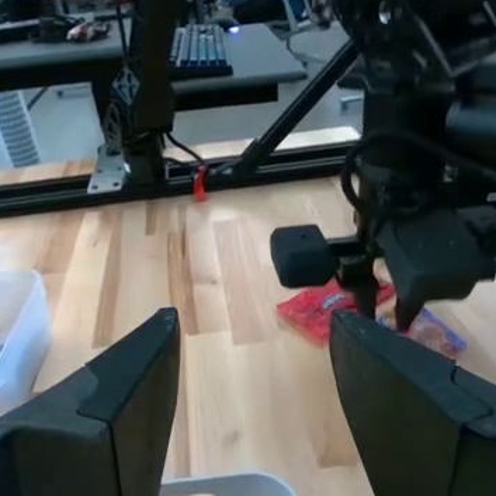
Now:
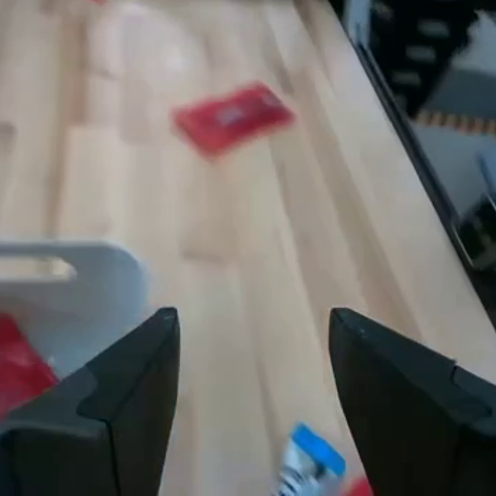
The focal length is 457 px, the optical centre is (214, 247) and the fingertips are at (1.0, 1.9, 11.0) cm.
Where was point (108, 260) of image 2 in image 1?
[251, 485]
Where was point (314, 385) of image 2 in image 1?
out of view
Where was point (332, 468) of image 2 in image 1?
out of view
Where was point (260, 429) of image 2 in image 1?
out of view
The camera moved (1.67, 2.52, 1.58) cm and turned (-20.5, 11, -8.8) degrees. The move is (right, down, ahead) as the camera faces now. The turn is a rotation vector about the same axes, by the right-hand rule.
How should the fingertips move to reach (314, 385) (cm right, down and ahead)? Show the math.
Match in image 1: out of view, so can't triangulate
Depth by eye ≈ 29.2 cm
Right of the camera = (x - centre x) · depth / focal length = (314 - 214) · 29.2 / 457 = 6.4 cm
Down from the camera = (y - centre y) · depth / focal length = (385 - 247) · 29.2 / 457 = 8.8 cm
Offset = (right, down, depth) - fingertips = (6.4, 8.8, 29.2) - (1.0, 1.9, 11.0) = (5.4, 6.9, 18.2) cm
Would closing now pinch that exact spot? no
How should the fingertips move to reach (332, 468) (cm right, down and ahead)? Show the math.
Match in image 1: out of view, so can't triangulate
Depth by eye ≈ 25.5 cm
Right of the camera = (x - centre x) · depth / focal length = (332 - 214) · 25.5 / 457 = 6.6 cm
Down from the camera = (y - centre y) · depth / focal length = (468 - 247) · 25.5 / 457 = 12.3 cm
Offset = (right, down, depth) - fingertips = (6.6, 12.3, 25.5) - (1.0, 1.9, 11.0) = (5.6, 10.4, 14.5) cm
Would closing now pinch that exact spot? no
